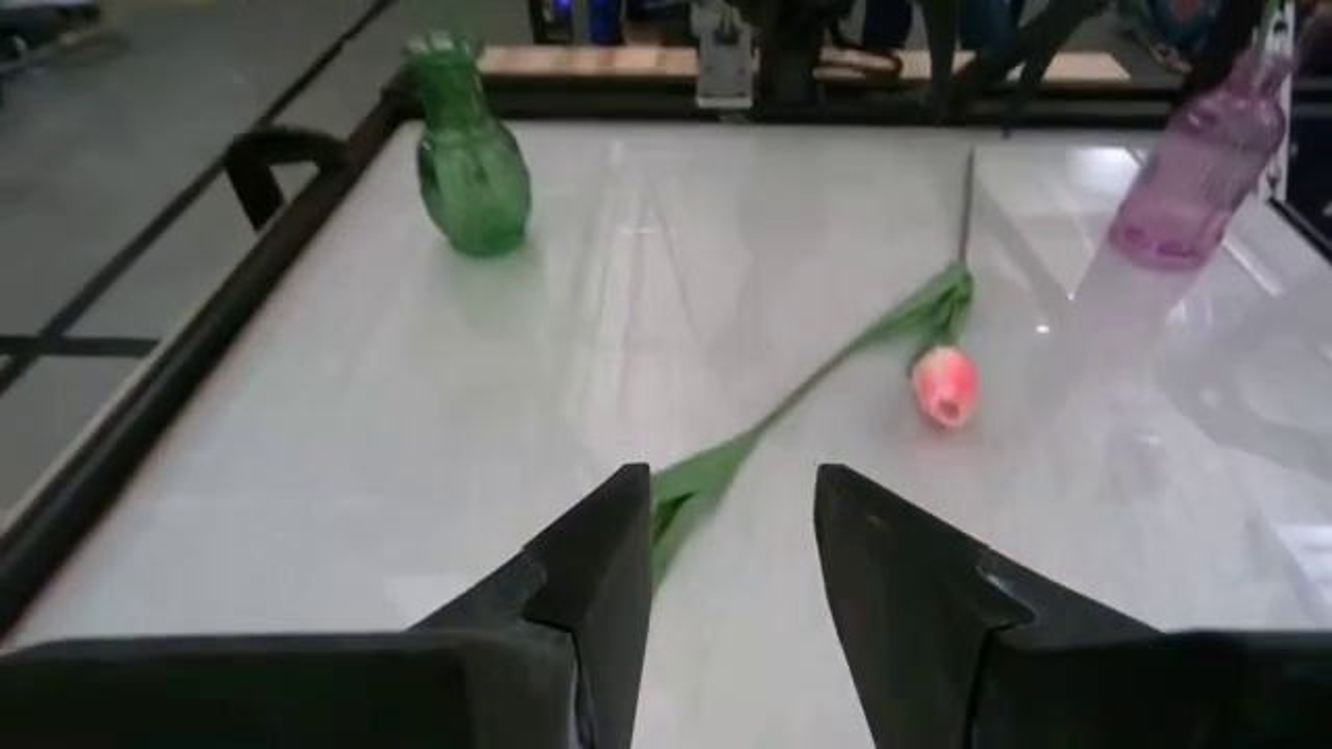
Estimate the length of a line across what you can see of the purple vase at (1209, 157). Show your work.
Real size ≈ 6.2 cm
Edge pixels: (1165, 132), (1255, 184)
Size in pixels = √((1255 − 1165)² + (184 − 132)²) = 104 px
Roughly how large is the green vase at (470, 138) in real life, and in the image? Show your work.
Real size ≈ 13.5 cm
Edge pixels: (459, 40), (483, 255)
Size in pixels = √((483 − 459)² + (255 − 40)²) = 216 px
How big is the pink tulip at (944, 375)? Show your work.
Real size ≈ 4.5 cm
Edge pixels: (944, 346), (944, 427)
Size in pixels = 427 − 346 = 81 px
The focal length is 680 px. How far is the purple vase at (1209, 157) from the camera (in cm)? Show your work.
Distance = focal length × real size / size in pixels = 680 × 6.2 / 104 = 40.5 cm
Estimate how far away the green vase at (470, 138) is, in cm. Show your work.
Distance = focal length × real size / size in pixels = 680 × 13.5 / 216 = 42.5 cm
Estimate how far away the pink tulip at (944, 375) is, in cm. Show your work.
Distance = focal length × real size / size in pixels = 680 × 4.5 / 81 = 37.8 cm
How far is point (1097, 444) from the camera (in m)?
0.355
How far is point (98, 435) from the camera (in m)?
0.351
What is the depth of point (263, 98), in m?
2.757
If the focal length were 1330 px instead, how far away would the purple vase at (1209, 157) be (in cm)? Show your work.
Distance = focal length × real size / size in pixels = 1330 × 6.2 / 104 = 79.3 cm
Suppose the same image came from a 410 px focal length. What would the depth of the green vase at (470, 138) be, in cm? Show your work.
Distance = focal length × real size / size in pixels = 410 × 13.5 / 216 = 25.6 cm
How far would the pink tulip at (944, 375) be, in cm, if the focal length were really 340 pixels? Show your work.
Distance = focal length × real size / size in pixels = 340 × 4.5 / 81 = 18.9 cm
